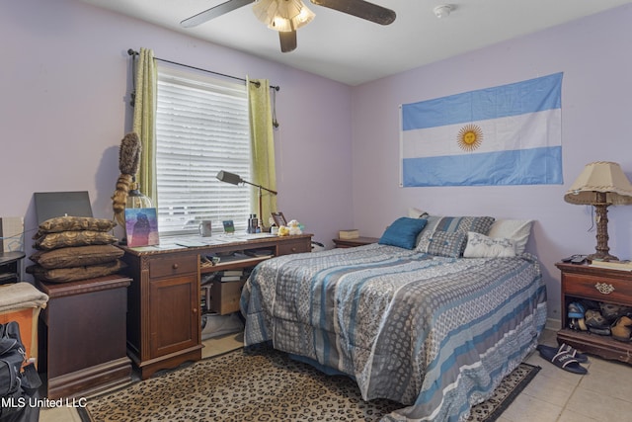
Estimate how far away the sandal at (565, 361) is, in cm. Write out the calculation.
Edges: (537, 346), (587, 371)
Actual size ≈ 37.9 cm
Apparent size = √((587 - 537)² + (371 - 346)²) = 56 px
Focal length ≈ 370 px
Distance from the camera = focal length × actual size / apparent size = 370 × 37.9 / 56 = 250.4 cm
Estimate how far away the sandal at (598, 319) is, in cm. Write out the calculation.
Edges: (585, 322), (609, 322)
Actual size ≈ 17.4 cm
Apparent size = 609 - 585 = 24 px
Distance from the camera = focal length × actual size / apparent size = 370 × 17.4 / 24 = 268.2 cm
